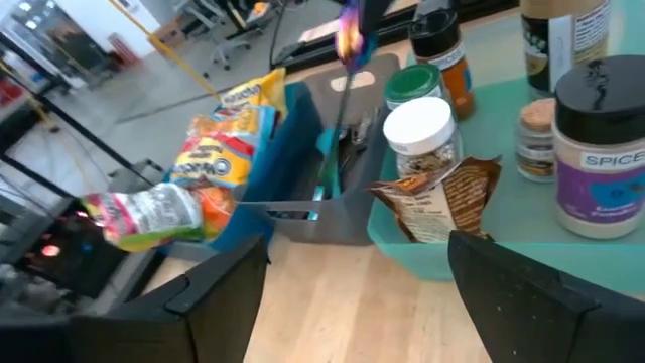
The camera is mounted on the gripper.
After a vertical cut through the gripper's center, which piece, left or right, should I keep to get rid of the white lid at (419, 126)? left
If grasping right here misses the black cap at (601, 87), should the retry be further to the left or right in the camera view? right
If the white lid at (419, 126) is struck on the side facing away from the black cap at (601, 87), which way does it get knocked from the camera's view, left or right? right
